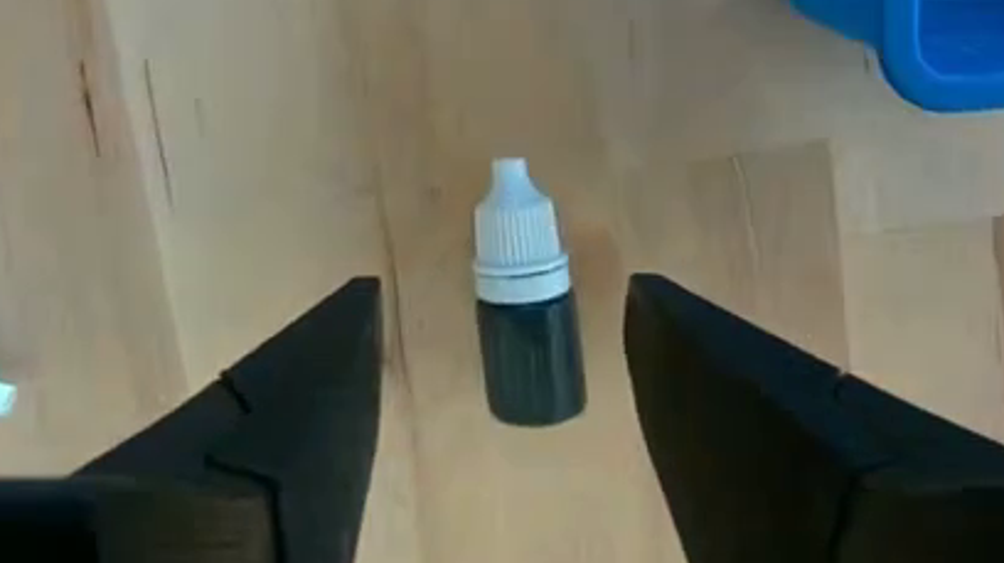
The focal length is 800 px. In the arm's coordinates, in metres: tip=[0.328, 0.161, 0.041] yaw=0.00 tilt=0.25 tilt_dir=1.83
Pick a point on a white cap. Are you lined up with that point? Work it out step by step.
White cap: pixel (525, 264)
Where the gripper would land: (517, 264)
Error right in the image ≈ 0.001 m
Error up in the image ≈ 0.000 m
Image right, in the arm's axes = (cos(yaw), sin(yaw)) = (cos(0.00), sin(0.00)) = (1.000, 0.000)
Image up, in the arm's axes = (-sin(yaw), cos(yaw)) = (0.000, 1.000)
Move = error right · image right + error up · image up = 0.001 · (1.000, 0.000) + 0.000 · (0.000, 1.000) = (0.001, 0.000) m
Target = tip + move = (0.328, 0.161) + (0.001, 0.000) = (0.329, 0.161) m
Distance to move = √(0.001² + 0.000²) = 0.001 m
Lined up (within 0.02 m)? 0.001 < 0.02, so yes
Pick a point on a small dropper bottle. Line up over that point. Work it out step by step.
Small dropper bottle: pixel (530, 333)
Where the gripper would land: (517, 264)
Error right in the image ≈ 0.002 m
Error up in the image ≈ -0.012 m
Image right, in the arm's axes = (cos(yaw), sin(yaw)) = (cos(0.00), sin(0.00)) = (1.000, 0.000)
Image up, in the arm's axes = (-sin(yaw), cos(yaw)) = (0.000, 1.000)
Move = error right · image right + error up · image up = 0.002 · (1.000, 0.000) + (-0.012) · (0.000, 1.000) = (0.002, -0.012) m
Target = tip + move = (0.328, 0.161) + (0.002, -0.012) = (0.330, 0.149) m
Distance to move = √(0.002² + (-0.012)²) = 0.012 m
Already lined up (within 0.02 m)? 0.012 < 0.02, so yes
